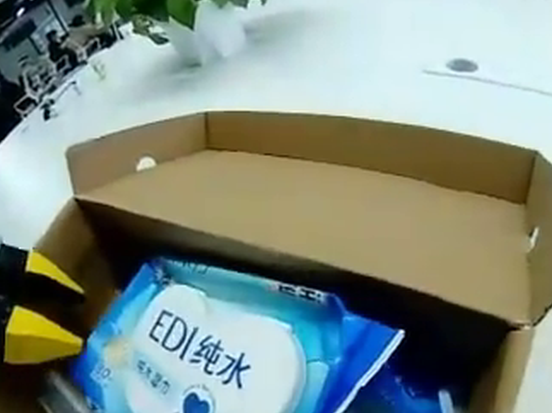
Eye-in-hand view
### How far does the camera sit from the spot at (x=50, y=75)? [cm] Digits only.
504.9

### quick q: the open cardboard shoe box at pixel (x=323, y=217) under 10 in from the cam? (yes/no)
yes

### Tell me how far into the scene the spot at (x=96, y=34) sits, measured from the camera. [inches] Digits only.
187.1

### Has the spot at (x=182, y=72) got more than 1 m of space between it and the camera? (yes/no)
no

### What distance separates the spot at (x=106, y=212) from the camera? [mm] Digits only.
230

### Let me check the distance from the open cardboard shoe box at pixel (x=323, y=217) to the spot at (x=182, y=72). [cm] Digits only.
61.6

